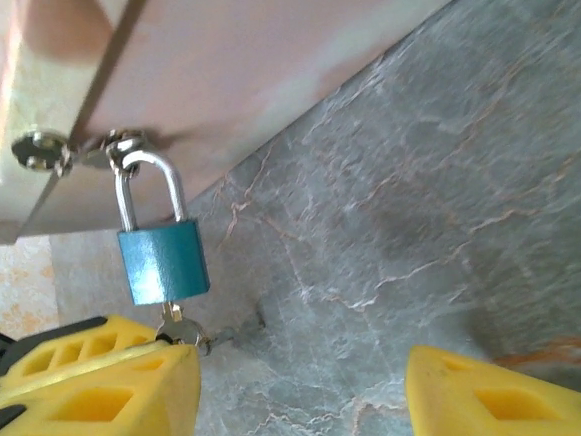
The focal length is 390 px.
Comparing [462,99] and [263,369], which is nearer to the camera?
[462,99]

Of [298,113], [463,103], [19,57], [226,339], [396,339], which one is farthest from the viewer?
[226,339]

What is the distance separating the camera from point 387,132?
0.112 m

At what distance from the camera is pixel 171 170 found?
0.387 feet

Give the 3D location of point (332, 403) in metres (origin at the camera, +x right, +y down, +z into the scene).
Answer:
(0.015, 0.066, 0.138)

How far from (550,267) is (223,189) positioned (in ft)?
0.441

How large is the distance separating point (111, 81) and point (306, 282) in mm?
90

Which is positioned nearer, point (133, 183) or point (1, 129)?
point (1, 129)

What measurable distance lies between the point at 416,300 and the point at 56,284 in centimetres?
51.6

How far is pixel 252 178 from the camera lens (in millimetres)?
164

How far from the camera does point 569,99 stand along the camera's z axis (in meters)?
0.078

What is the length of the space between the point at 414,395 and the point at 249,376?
0.106 m

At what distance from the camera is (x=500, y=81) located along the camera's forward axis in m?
0.088

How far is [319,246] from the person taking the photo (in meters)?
0.137

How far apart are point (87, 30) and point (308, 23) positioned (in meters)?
0.046

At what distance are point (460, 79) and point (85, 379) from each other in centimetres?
10.6

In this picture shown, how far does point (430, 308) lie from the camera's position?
0.106 m

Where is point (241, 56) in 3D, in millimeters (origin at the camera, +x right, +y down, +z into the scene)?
(-12, -39, 95)

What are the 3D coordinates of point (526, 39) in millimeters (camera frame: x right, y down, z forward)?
(52, -39, 83)

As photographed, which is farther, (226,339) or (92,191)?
(226,339)

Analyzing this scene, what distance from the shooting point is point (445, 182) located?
10.0 centimetres

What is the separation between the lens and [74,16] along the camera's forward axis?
0.221ft

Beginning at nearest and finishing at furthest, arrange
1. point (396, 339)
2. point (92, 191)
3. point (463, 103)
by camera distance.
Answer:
point (463, 103) < point (396, 339) < point (92, 191)
